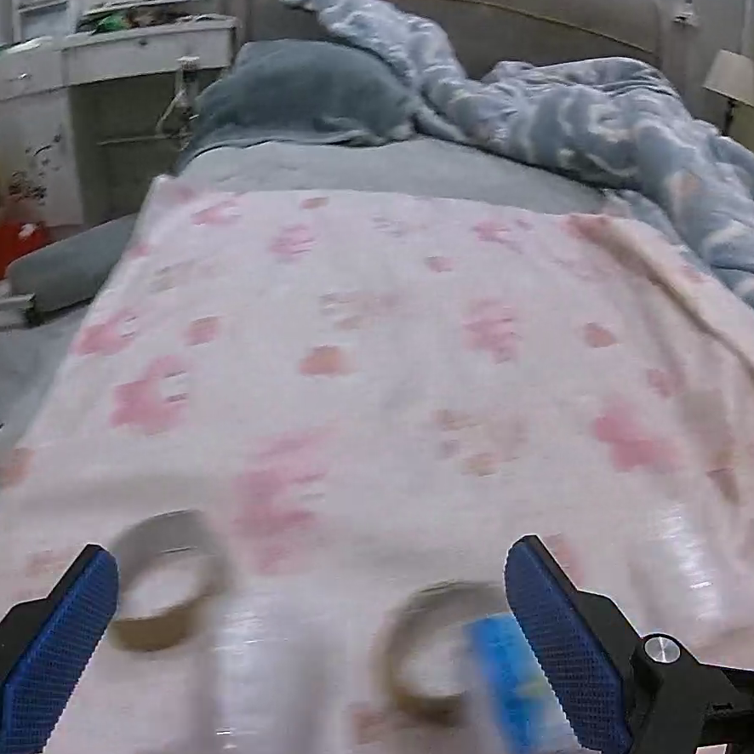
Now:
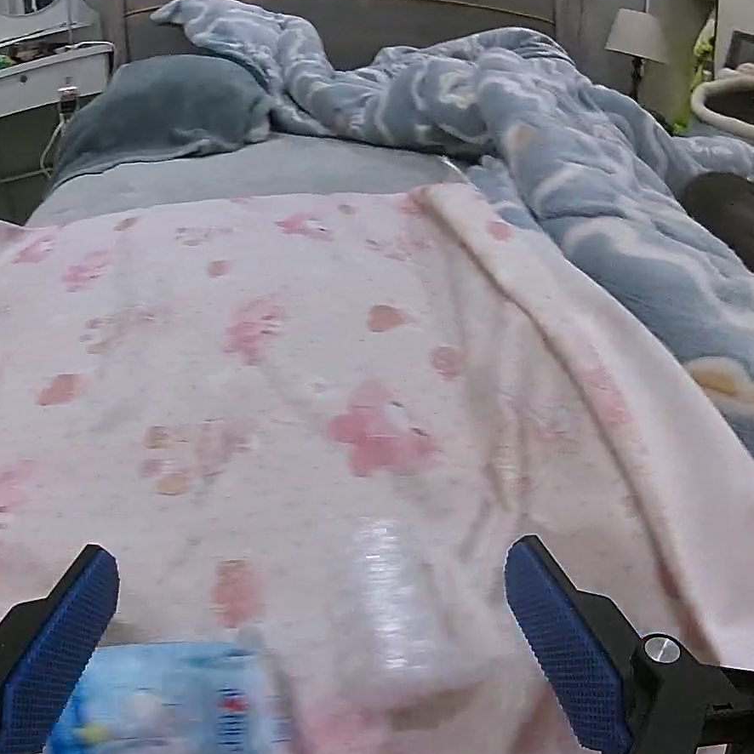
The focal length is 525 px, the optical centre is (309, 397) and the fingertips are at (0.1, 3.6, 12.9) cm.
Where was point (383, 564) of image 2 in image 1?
[684, 540]
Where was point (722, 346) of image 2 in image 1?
out of view
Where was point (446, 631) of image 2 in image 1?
[734, 588]
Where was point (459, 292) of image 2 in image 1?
[656, 322]
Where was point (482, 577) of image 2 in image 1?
[737, 552]
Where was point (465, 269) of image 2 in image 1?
[660, 303]
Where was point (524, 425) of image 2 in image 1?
[743, 441]
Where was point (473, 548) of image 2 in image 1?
[722, 532]
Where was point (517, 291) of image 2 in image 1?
[727, 334]
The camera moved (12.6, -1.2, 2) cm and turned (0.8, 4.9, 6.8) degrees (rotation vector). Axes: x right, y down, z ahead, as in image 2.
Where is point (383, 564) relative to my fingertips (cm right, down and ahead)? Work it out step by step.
Same point in image 1: (684, 540)
Lens distortion: too large to triangulate
Depth ≈ 16.6 cm
Right of the camera ≈ 2.4 cm
Down from the camera ≈ 5.5 cm
Offset = (right, down, depth) - fingertips = (2.4, 5.5, 16.6) - (0.1, 3.6, 12.9) = (2.3, 1.9, 3.7) cm
Is that point where the fingertips would close? no
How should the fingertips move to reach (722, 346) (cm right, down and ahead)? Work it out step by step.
Same point in image 1: out of view, so can't triangulate
Depth ≈ 18.2 cm
Right of the camera ≈ 18.7 cm
Down from the camera ≈ -2.3 cm
Offset = (right, down, depth) - fingertips = (18.7, -2.3, 18.2) - (0.1, 3.6, 12.9) = (18.6, -5.9, 5.3) cm
Is that point where the fingertips would close? no
